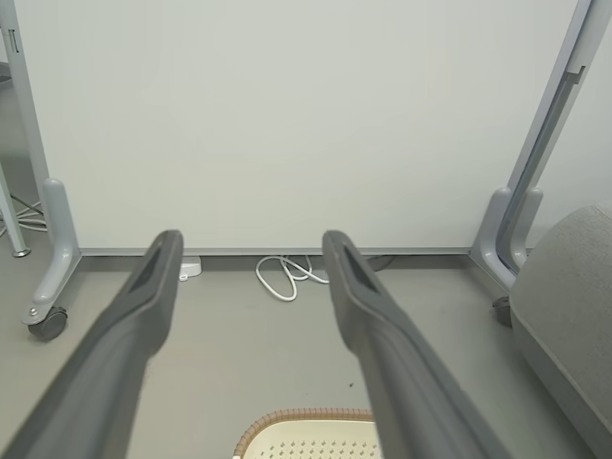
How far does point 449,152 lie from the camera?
772mm

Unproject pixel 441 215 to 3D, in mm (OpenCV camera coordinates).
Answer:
(299, -32, 856)

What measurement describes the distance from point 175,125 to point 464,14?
53.1 centimetres

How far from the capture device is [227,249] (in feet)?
2.65

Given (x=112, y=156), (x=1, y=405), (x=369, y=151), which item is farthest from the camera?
(x=369, y=151)

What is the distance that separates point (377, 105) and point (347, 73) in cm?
8.5

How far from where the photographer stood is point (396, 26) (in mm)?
624

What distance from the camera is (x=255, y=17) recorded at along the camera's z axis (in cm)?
57.6

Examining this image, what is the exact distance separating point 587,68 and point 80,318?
3.539ft

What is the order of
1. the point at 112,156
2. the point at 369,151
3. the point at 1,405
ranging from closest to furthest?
the point at 1,405
the point at 112,156
the point at 369,151

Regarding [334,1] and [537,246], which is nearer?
[334,1]

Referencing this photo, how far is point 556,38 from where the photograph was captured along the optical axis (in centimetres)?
68.6

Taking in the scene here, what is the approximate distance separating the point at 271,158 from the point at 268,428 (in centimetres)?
46.6

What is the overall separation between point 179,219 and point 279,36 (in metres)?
0.40

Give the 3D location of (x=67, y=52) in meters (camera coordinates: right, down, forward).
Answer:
(-0.387, -0.289, 0.548)

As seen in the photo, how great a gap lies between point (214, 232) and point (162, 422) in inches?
14.55

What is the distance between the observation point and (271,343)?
0.70 meters

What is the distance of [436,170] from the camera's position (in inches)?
31.11

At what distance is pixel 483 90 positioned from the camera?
713mm

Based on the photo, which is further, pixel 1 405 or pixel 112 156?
pixel 112 156

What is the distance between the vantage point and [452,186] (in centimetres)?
81.8

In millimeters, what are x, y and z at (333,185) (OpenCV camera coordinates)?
(56, -90, 767)

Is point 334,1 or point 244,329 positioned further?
point 244,329
